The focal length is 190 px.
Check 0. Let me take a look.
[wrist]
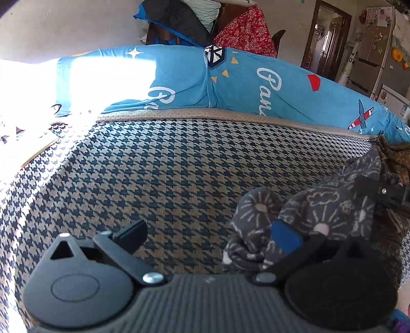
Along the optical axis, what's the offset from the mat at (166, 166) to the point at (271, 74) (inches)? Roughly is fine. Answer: The point at (271, 74) is 5 in farther back.
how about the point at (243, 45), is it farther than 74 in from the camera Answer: Nope
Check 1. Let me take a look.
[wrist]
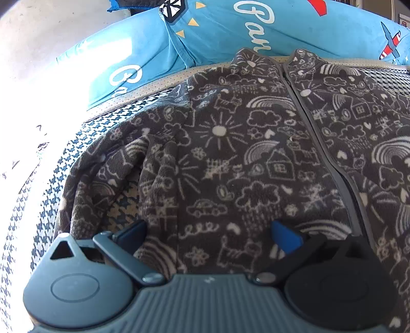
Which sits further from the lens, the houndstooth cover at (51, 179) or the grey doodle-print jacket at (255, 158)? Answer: The houndstooth cover is the more distant one.
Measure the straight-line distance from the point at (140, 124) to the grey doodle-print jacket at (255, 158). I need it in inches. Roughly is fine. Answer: It comes to 5 in.
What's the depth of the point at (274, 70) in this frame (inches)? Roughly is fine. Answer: That's 10 in.
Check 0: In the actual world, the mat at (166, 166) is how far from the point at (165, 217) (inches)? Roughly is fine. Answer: Straight line: 4 in.
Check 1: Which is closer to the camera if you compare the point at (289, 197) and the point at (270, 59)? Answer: The point at (289, 197) is nearer.
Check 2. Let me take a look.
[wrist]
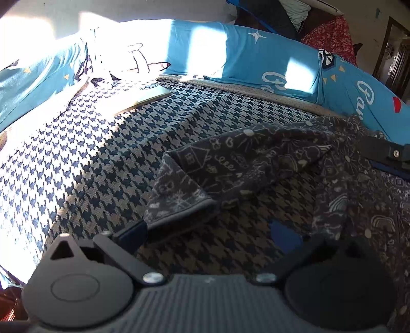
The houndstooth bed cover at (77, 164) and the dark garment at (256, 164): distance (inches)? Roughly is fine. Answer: Estimated: 10 in.
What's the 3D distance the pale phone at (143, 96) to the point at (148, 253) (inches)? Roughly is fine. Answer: It's about 13 in.
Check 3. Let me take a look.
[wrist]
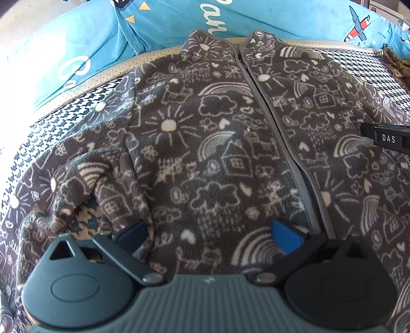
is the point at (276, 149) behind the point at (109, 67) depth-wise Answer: Nope
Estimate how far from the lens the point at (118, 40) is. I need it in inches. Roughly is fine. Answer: Around 10 in.
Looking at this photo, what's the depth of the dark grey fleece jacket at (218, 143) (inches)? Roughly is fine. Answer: Around 7 in.
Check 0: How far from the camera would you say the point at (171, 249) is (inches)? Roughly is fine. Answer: The point at (171, 249) sits about 9 in away.
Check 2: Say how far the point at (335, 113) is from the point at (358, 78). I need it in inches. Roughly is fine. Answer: It's about 6 in.
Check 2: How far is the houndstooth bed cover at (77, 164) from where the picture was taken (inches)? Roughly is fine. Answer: Maybe 9 in.
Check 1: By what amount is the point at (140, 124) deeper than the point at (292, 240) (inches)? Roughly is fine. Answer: Estimated 4 in.
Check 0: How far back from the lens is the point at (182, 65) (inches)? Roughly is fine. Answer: Estimated at 16 in.
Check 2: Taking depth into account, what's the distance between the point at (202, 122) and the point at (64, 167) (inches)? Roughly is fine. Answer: About 10 in.
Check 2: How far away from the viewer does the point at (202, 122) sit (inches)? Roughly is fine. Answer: Somewhere near 13 in.
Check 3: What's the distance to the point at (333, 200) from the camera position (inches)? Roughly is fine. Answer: The point at (333, 200) sits about 5 in away.
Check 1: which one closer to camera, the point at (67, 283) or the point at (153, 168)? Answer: The nearer one is the point at (67, 283).
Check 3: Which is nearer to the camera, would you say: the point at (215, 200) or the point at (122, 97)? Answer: The point at (215, 200) is nearer the lens.
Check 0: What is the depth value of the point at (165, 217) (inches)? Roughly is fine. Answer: About 10 in.
